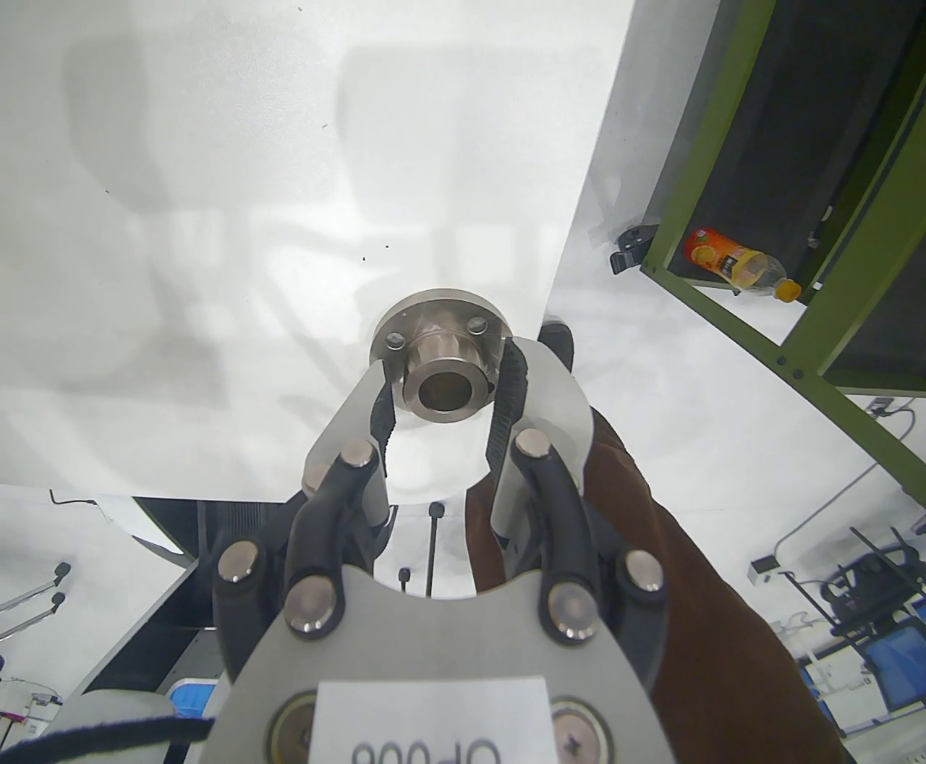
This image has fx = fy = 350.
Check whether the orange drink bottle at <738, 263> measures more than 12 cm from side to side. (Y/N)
N.
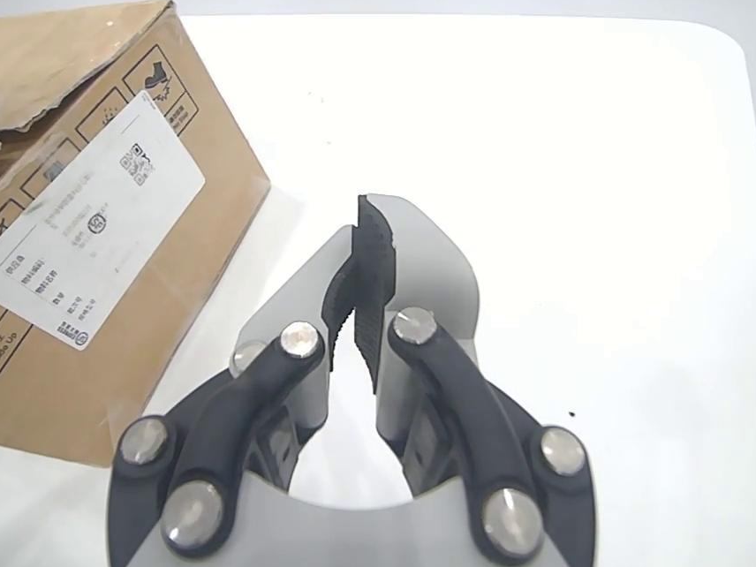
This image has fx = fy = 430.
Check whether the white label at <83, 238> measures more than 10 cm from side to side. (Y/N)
N.
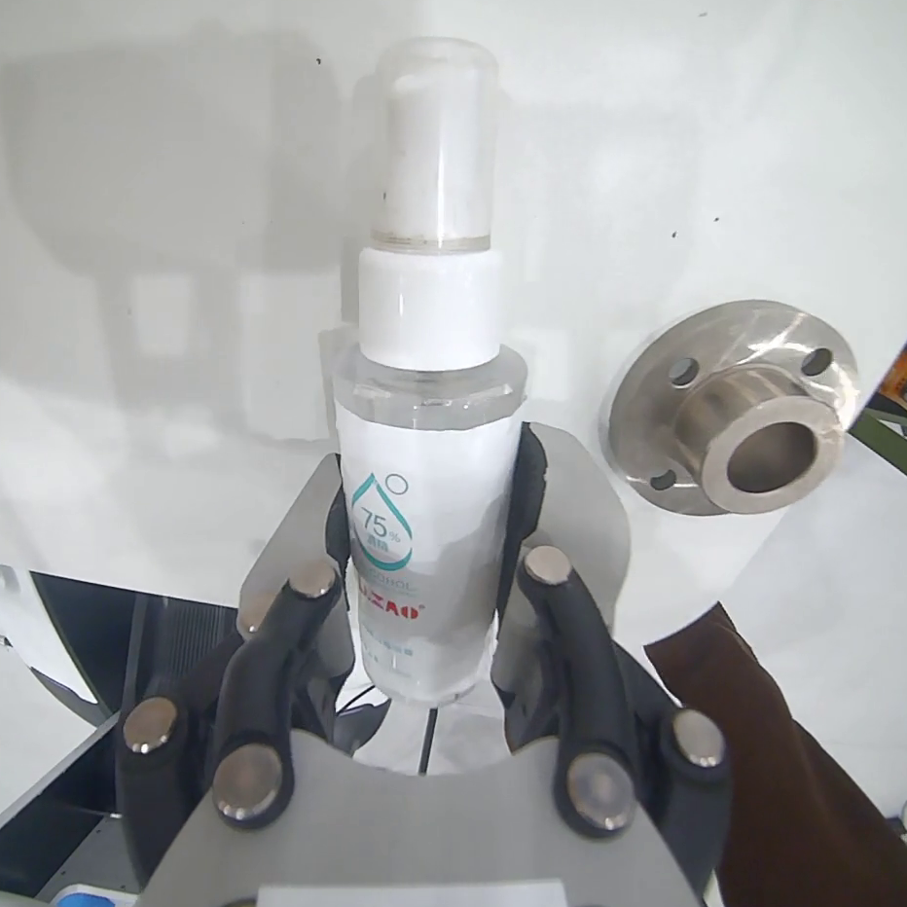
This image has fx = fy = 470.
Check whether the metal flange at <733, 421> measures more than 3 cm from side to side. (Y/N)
Y.
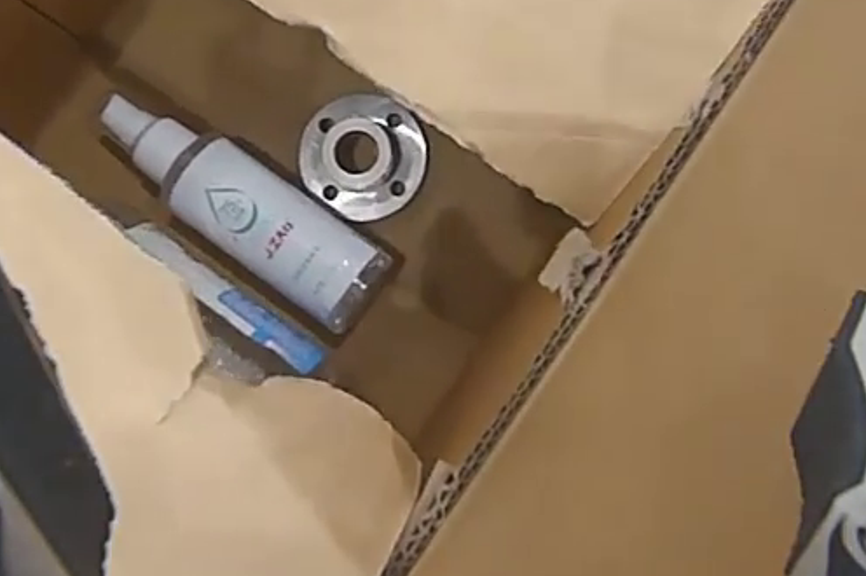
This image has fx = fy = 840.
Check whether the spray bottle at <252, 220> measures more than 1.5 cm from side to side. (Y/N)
Y.
